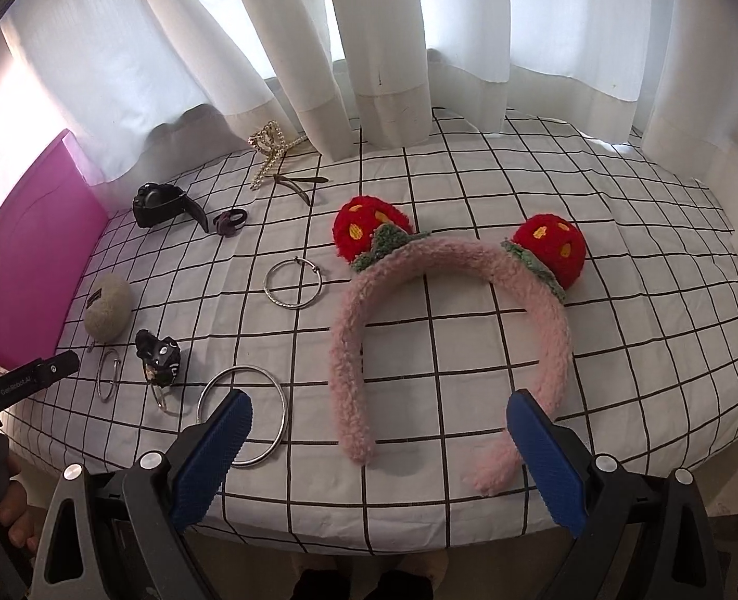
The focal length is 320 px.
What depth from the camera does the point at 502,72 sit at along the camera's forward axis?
0.247 m

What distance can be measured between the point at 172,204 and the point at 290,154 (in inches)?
6.00

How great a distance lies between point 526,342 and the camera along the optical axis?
190mm

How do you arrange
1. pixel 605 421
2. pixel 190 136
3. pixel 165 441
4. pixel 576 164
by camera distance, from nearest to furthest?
pixel 605 421, pixel 165 441, pixel 576 164, pixel 190 136

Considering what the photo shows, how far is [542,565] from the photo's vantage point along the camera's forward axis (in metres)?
0.560

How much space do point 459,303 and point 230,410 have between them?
0.536 feet

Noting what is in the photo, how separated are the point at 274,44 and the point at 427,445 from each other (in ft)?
1.108

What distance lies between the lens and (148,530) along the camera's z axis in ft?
0.138

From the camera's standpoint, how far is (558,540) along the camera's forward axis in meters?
0.592

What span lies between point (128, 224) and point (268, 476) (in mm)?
409

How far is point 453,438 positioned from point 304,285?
153mm

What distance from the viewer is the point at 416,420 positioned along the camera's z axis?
177 millimetres

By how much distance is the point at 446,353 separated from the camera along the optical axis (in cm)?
19.6

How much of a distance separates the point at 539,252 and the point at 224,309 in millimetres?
238

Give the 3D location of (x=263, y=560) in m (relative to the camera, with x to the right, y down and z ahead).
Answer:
(-0.322, 0.759, 0.677)

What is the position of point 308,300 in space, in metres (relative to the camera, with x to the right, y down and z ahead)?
(-0.044, 0.000, 0.231)

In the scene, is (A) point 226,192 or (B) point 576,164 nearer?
(B) point 576,164

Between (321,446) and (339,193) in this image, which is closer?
(321,446)

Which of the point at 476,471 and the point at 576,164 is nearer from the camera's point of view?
the point at 476,471

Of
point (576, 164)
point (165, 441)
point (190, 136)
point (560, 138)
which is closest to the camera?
point (165, 441)

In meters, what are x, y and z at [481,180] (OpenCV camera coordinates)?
(0.104, -0.113, 0.275)

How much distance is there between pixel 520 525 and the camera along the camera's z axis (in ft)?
0.441

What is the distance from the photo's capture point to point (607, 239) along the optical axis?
8.53 inches
